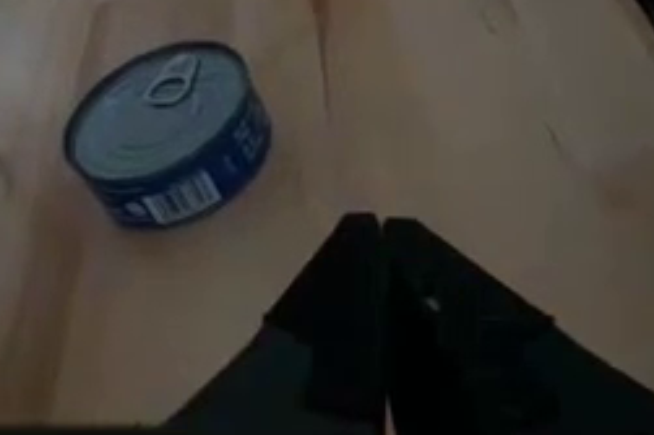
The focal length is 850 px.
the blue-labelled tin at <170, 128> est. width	7.6 cm
